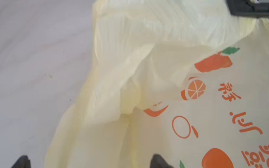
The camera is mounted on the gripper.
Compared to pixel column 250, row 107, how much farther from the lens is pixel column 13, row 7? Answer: approx. 7.6 cm
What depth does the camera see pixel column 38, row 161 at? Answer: approx. 28.9 cm
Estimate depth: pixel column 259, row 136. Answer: approx. 24.7 cm
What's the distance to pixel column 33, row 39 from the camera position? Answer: approx. 32.8 cm
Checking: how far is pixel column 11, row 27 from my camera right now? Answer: approx. 31.6 cm
